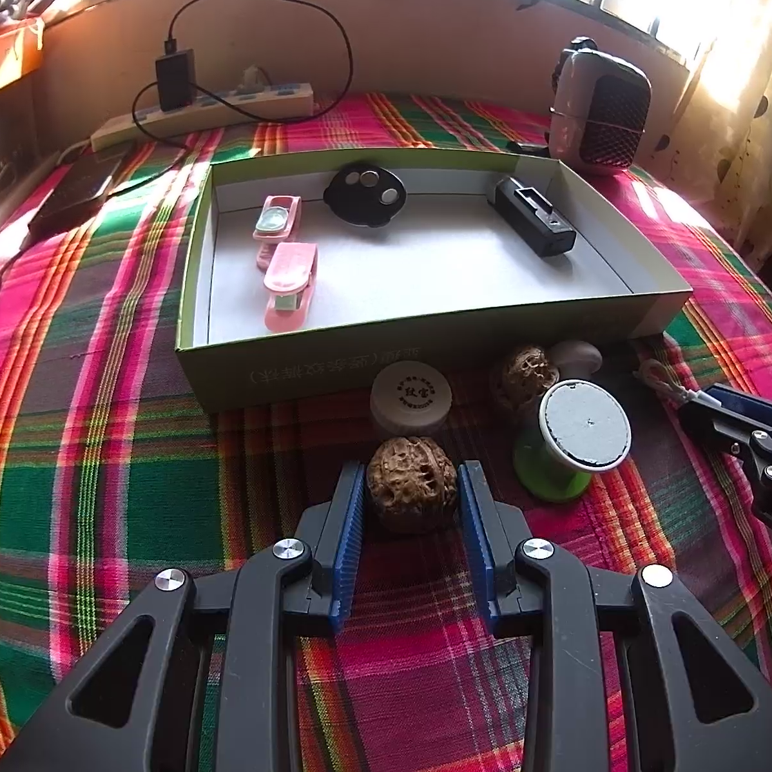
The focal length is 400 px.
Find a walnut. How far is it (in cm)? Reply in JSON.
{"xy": [412, 479], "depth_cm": 10.6}
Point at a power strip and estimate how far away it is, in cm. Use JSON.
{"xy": [269, 101], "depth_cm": 31.6}
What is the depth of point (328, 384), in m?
0.14
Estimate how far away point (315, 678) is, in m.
0.09
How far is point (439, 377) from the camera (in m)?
0.14
